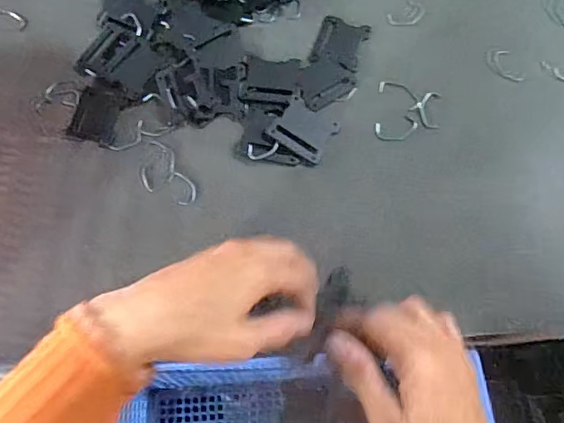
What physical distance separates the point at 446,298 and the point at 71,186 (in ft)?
1.006

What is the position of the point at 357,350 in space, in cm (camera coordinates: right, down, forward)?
(4.6, 8.5, 30.1)

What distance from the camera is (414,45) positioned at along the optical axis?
42.3 cm

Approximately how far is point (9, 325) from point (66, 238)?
7.5 centimetres

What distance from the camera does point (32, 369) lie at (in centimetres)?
24.6

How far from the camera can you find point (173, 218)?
1.246 feet

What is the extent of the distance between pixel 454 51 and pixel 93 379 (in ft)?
1.240

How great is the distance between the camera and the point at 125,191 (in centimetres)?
38.6

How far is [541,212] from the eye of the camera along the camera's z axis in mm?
389

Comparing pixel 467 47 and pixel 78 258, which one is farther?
pixel 467 47

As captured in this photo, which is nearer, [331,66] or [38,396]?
[38,396]

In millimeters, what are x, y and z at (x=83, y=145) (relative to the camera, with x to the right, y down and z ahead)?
(-170, -57, 403)

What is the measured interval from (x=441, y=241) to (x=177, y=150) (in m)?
0.224

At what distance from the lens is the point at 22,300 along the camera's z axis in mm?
365

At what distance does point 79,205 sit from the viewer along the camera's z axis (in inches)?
15.10

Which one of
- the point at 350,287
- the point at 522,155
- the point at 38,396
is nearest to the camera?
the point at 38,396

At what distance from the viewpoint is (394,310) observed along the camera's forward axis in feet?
1.064

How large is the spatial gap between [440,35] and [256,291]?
293mm

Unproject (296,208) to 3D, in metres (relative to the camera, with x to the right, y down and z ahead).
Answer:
(0.011, -0.003, 0.377)

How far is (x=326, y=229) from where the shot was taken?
14.71 inches

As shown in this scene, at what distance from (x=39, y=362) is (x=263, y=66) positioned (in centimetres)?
28.6

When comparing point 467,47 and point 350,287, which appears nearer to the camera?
point 350,287

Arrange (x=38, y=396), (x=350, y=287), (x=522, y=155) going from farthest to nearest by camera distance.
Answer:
(x=522, y=155) → (x=350, y=287) → (x=38, y=396)
